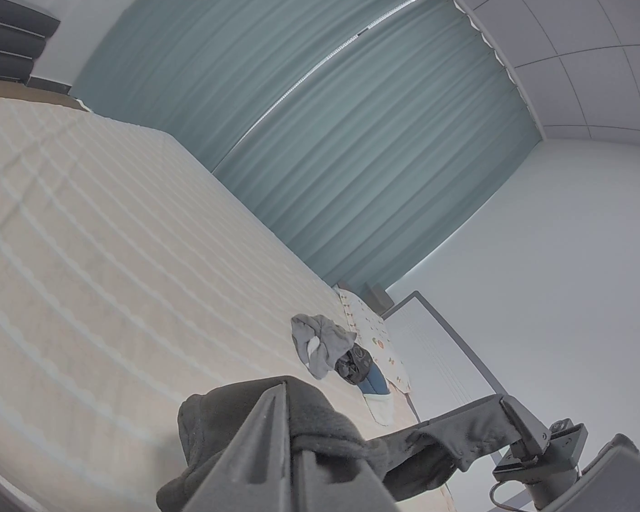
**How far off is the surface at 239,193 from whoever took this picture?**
~1.64 m

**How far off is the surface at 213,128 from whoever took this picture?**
~1.45 m

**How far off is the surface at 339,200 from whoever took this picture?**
~1.75 m

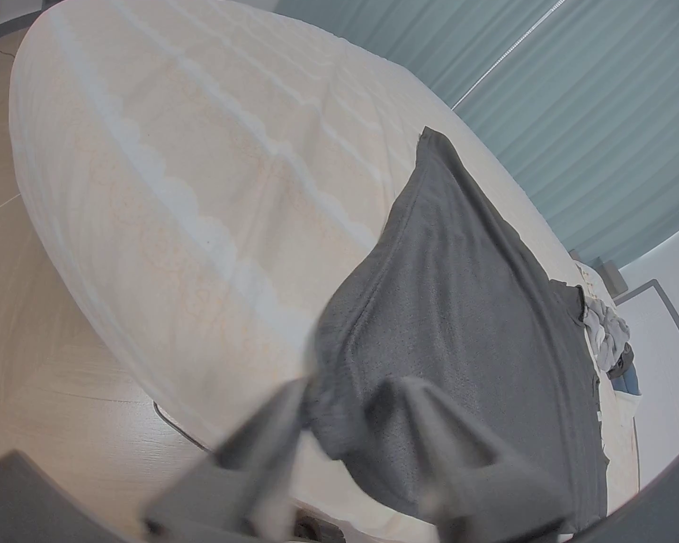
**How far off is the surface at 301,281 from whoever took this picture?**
~0.11 m

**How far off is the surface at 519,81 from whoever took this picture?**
~0.95 m

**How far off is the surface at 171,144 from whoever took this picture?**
~0.11 m

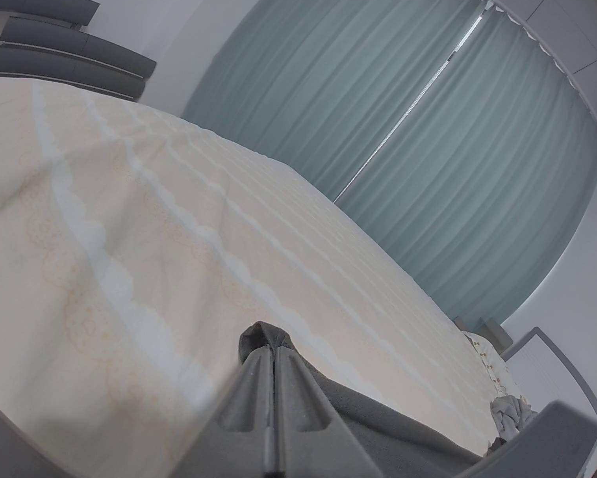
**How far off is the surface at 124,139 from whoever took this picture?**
~0.15 m

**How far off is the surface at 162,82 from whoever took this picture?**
~1.20 m

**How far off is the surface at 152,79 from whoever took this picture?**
~1.11 m

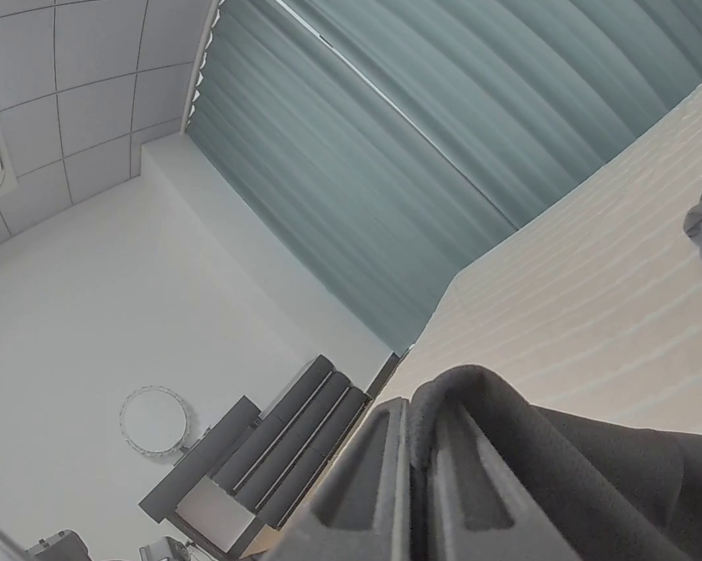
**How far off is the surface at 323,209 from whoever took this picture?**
~2.42 m

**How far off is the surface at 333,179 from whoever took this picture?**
~2.21 m

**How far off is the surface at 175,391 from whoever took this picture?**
~2.39 m

